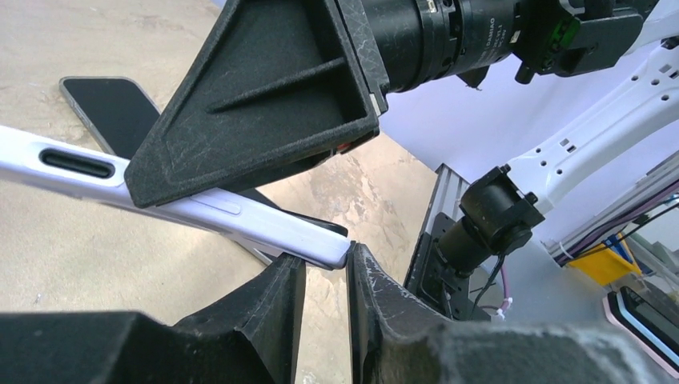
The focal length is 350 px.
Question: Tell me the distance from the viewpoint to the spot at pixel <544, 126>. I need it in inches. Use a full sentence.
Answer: In camera coordinates, the spot at pixel <544, 126> has a depth of 24.9 in.

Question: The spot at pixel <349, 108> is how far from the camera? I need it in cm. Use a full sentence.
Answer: Looking through the camera, the spot at pixel <349, 108> is about 11.7 cm away.

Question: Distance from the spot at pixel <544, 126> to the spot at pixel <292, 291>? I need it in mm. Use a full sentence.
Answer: The distance separating the spot at pixel <292, 291> and the spot at pixel <544, 126> is roughly 666 mm.

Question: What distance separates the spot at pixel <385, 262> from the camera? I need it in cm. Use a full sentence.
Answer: Looking through the camera, the spot at pixel <385, 262> is about 42.9 cm away.

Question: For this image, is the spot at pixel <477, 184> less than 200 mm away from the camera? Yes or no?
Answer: No

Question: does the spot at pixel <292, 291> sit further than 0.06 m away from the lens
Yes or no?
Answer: Yes

